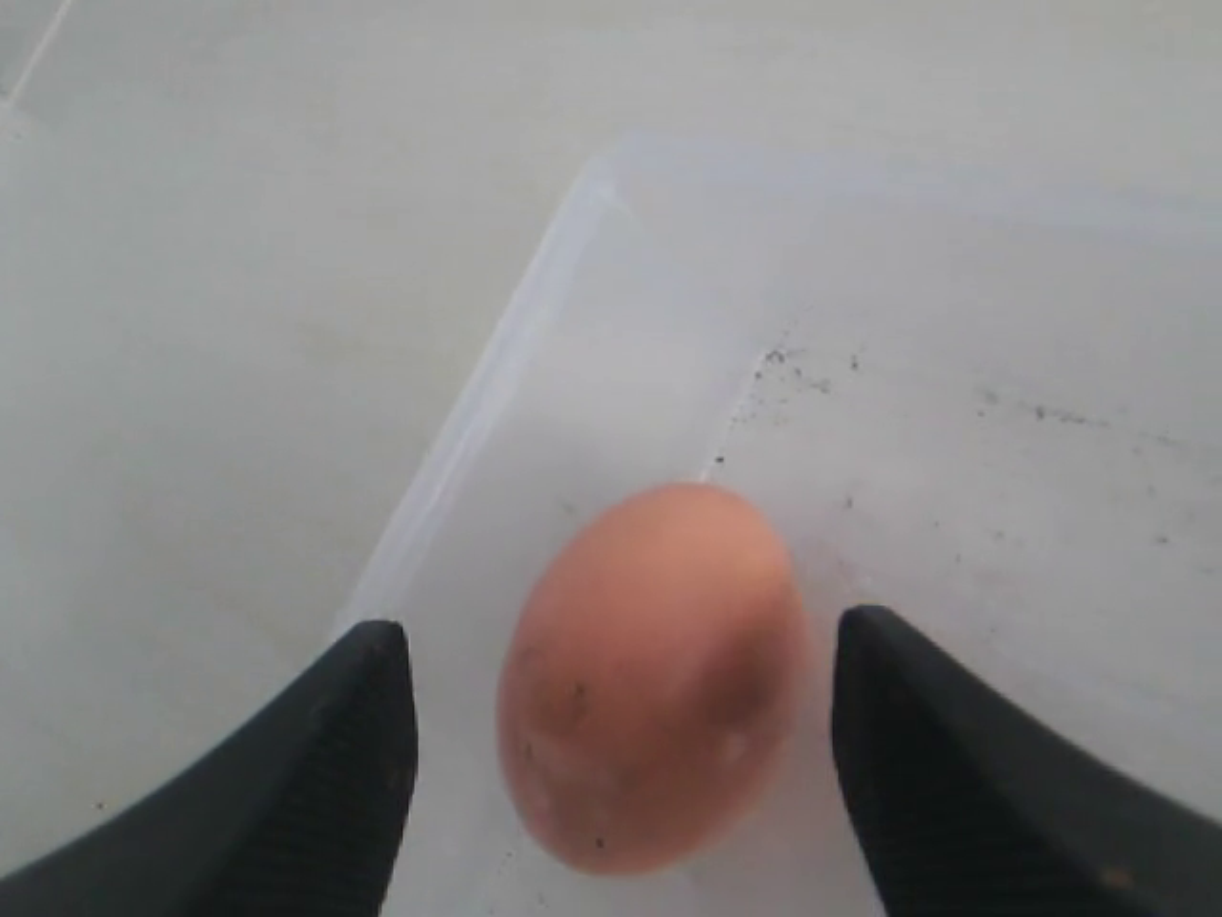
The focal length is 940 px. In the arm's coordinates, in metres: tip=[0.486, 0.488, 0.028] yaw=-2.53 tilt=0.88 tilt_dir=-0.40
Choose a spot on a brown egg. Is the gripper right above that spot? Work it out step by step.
Brown egg: pixel (655, 673)
Spot straight below the gripper: (640, 692)
Error right in the picture ≈ 0.003 m
Error up in the picture ≈ 0.002 m
Picture right, in the arm's axes = (cos(yaw), sin(yaw)) = (cos(-2.53), sin(-2.53)) = (-0.819, -0.574)
Picture up, in the arm's axes = (-sin(yaw), cos(yaw)) = (0.574, -0.819)
Move = error right × picture right + error up × picture up = 0.003 × (-0.819, -0.574) + 0.002 × (0.574, -0.819) = (-0.001, -0.003) m
Target = tip + move = (0.486, 0.488) + (-0.001, -0.003) = (0.485, 0.485) m
Distance to move = √((-0.001)² + (-0.003)²) = 0.003 m
Lined up (within 0.02 m)? 0.003 < 0.02, so yes
